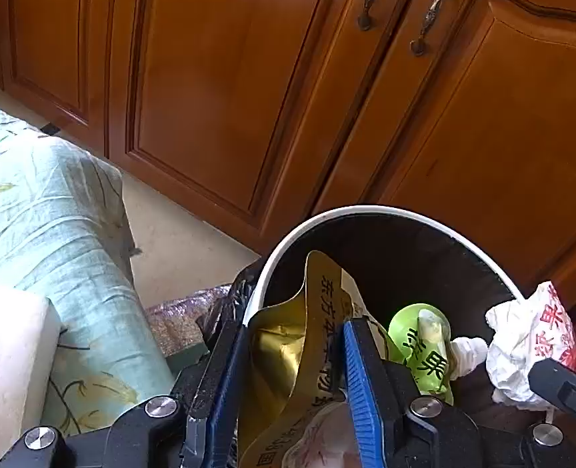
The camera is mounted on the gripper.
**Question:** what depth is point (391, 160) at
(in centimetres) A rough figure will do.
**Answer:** 56cm

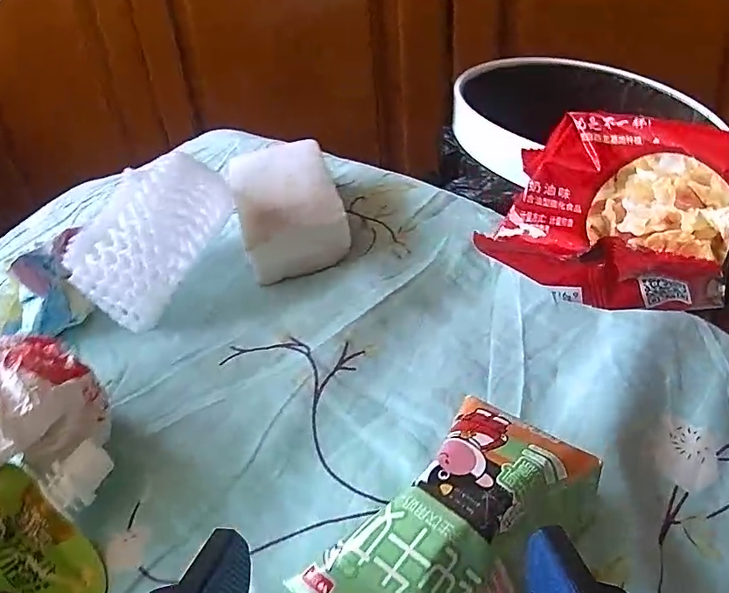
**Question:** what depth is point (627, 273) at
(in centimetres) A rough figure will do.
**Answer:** 14cm

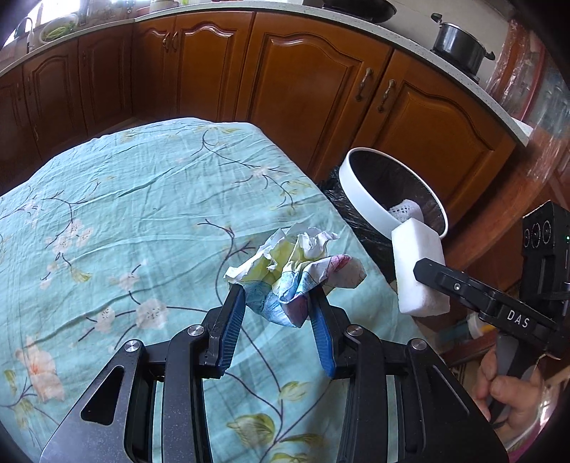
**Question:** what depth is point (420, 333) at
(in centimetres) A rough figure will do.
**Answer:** 18cm

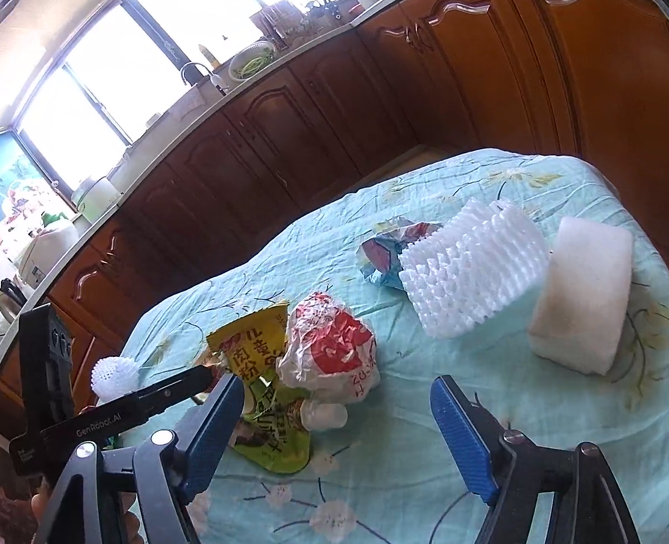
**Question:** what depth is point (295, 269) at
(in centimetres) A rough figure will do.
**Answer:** 32cm

